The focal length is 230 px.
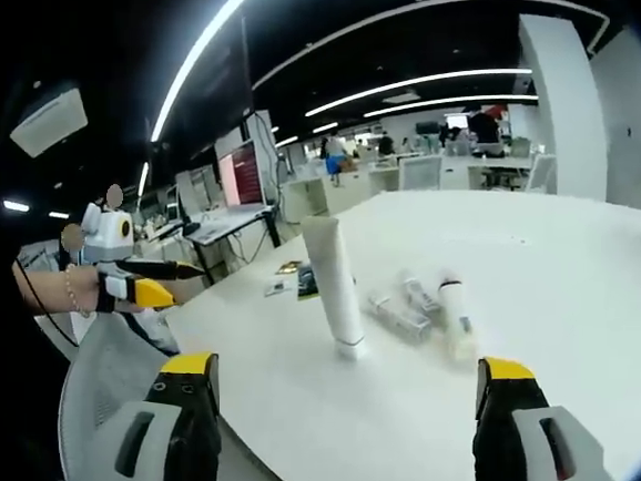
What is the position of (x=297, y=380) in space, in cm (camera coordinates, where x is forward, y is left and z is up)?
(26.1, 3.2, -17.9)

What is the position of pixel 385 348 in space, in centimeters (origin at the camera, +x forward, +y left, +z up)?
(27.7, -8.4, -14.3)

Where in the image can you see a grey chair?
(111, 385)

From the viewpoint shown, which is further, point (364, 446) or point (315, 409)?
point (315, 409)

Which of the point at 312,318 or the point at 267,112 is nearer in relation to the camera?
the point at 312,318

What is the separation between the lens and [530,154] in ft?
7.446

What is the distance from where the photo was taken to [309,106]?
5.178 metres

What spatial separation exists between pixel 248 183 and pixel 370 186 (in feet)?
7.077

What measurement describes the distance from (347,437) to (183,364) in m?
0.186

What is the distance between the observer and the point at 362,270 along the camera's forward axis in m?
0.495

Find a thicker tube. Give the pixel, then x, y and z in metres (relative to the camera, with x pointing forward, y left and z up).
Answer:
(455, 317), at (0.238, -0.162, -0.093)

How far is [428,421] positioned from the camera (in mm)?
161

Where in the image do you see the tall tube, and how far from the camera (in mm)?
[334,285], 239 mm

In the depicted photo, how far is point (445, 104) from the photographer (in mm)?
4880

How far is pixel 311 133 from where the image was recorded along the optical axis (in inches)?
226.70

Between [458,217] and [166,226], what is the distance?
5.309ft

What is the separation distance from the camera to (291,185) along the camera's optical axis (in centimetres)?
395.1

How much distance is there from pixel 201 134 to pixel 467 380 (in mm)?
1054

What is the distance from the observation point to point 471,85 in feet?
13.341

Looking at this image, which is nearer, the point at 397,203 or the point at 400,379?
the point at 400,379
